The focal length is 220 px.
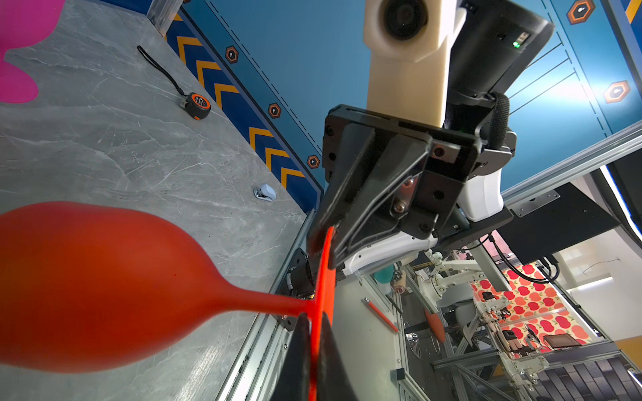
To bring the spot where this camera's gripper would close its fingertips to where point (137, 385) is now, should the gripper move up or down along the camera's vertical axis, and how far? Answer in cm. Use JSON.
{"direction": "down", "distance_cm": 15.9}

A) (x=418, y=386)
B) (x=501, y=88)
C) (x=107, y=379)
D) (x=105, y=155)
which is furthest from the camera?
(x=418, y=386)

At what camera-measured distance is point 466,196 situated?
0.331 metres

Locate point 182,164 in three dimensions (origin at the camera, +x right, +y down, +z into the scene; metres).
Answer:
(-0.274, -0.063, 0.473)

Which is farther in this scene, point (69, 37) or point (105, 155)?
point (69, 37)

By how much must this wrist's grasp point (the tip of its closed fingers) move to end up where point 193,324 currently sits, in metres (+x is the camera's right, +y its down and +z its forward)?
(-0.053, 0.004, 0.008)

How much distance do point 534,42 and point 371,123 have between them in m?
0.128

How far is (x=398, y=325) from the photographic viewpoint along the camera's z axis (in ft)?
2.858

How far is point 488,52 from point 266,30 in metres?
0.651

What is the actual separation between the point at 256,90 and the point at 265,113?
0.070 metres

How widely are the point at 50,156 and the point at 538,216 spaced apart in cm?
116.9

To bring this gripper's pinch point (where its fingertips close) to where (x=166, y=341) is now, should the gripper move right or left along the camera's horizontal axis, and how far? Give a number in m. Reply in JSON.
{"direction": "left", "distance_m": 0.063}

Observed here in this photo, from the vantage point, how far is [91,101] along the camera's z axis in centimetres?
39.1

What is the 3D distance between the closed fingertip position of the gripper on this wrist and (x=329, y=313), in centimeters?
1.7

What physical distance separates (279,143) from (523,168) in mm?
709

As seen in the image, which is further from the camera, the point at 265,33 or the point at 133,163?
the point at 265,33

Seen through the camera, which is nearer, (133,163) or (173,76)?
(133,163)

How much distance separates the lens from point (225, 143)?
618mm

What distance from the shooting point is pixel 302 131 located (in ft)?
2.384

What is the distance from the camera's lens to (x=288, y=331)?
470 mm

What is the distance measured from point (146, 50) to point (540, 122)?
3.304 ft

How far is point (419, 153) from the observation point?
0.408ft

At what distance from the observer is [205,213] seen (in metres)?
0.456

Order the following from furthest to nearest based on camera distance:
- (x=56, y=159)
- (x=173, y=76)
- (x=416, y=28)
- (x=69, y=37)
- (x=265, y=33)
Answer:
(x=265, y=33) → (x=173, y=76) → (x=69, y=37) → (x=56, y=159) → (x=416, y=28)

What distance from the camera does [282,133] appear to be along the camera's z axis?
743mm

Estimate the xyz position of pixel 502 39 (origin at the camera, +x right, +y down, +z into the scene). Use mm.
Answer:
(128, -99, 152)

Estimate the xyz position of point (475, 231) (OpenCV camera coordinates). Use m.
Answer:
(0.288, 0.058, 0.396)
